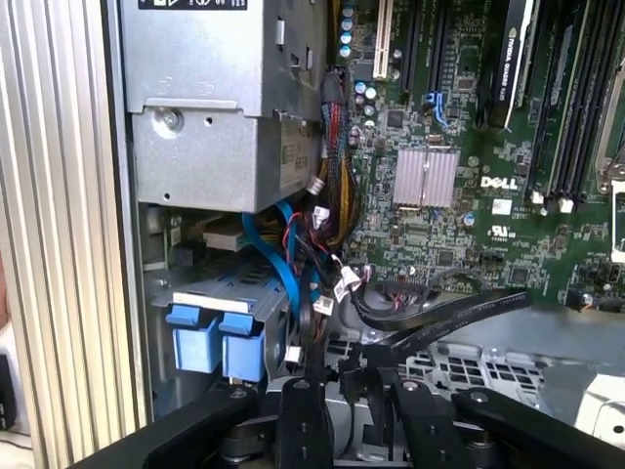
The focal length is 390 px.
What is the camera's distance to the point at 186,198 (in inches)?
7.26

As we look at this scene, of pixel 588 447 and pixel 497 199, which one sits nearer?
pixel 588 447

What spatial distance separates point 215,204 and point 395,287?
0.620ft

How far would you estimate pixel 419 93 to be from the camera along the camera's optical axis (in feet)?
0.929

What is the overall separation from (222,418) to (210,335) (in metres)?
0.120

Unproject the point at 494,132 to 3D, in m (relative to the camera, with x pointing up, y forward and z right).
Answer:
(0.078, 0.280, 0.133)

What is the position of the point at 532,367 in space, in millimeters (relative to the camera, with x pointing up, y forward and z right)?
(-110, 327, 188)

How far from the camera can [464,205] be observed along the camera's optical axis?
0.295m

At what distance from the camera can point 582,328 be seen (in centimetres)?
31.6

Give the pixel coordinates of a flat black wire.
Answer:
[439,304]

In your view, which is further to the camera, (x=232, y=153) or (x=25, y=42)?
(x=25, y=42)

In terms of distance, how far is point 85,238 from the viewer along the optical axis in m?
0.401

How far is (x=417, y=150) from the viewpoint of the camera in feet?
0.951

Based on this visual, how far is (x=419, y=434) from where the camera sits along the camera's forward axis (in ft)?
0.278

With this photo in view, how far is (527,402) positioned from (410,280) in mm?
121

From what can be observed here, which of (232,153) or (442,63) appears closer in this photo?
(232,153)

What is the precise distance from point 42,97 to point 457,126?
386 mm

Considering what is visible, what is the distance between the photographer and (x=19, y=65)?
0.371 metres

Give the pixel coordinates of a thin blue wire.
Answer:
(275, 258)
